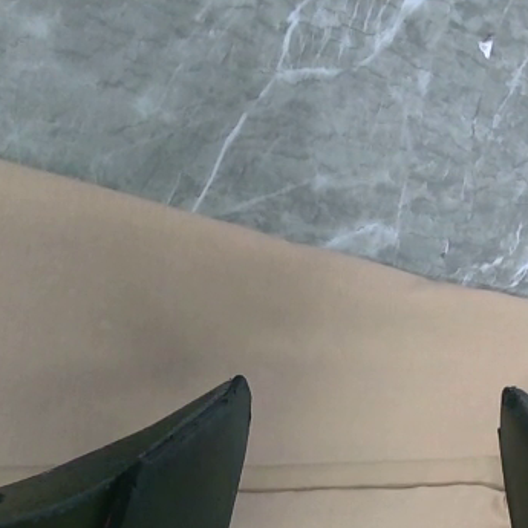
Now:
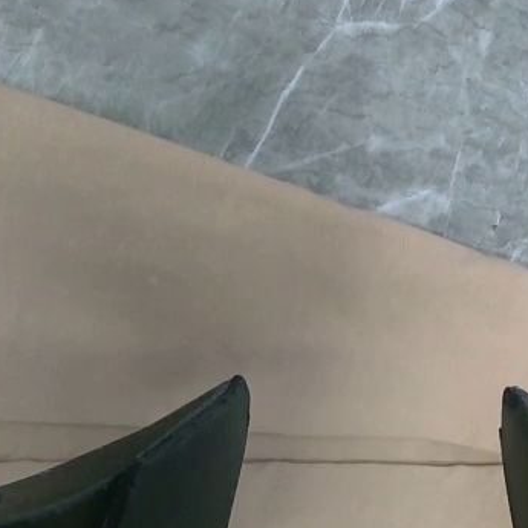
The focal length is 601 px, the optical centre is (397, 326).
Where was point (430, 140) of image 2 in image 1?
[375, 175]
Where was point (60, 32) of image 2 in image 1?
[5, 94]
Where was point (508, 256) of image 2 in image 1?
[459, 281]
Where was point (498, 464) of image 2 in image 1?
[460, 482]
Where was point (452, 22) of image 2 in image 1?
[390, 64]
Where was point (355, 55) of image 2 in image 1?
[297, 100]
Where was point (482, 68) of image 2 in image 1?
[423, 105]
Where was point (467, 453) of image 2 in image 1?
[428, 473]
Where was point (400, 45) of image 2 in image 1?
[340, 88]
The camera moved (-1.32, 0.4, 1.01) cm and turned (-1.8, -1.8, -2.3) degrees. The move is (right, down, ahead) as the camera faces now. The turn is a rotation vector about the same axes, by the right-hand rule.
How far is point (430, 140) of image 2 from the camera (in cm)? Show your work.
In image 1: (375, 175)
Lens distortion: small
With the camera's turn undone = (375, 175) rotated by (1.8, 1.8, 2.3) degrees = (400, 154)
Parallax in x = 400 - 430 = -30 px
Pixels from centre = 400 - 397 = 3 px
Depth = (focal length * move right - pixels from centre * move ahead) / parallax = (601 * (-1.32) - 3 * 1.01) / (-30) = (-793.32 - 3.03) / (-30) = -796.35 / (-30) = 26.5 cm
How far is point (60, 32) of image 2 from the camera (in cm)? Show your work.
In image 1: (5, 94)
Lens distortion: too large to triangulate
Depth: about 17.1 cm
